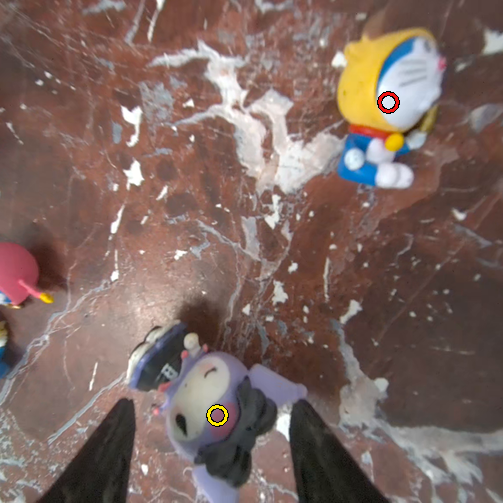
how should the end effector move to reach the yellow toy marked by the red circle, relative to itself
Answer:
right: 5.4 cm / up: 8.4 cm / forward: 3.3 cm
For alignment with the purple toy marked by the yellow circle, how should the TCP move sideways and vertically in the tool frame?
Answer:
right: 0.4 cm / down: 0.5 cm
